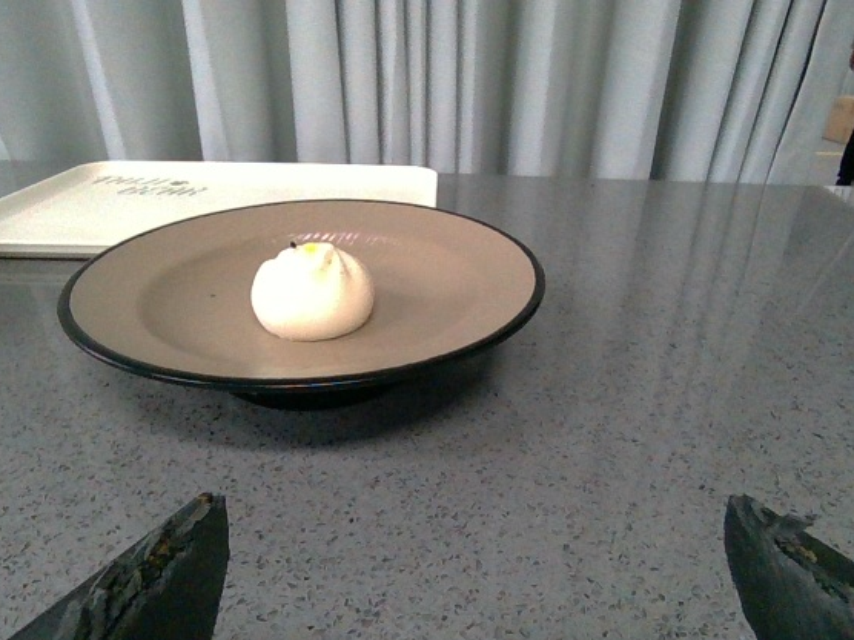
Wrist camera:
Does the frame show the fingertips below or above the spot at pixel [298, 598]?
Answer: Above
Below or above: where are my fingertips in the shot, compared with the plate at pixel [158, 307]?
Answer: Below
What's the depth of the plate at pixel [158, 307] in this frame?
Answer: 0.302 metres
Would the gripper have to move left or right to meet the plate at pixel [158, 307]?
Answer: Left
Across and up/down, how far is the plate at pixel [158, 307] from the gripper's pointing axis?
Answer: Left 0.135 metres and down 0.052 metres
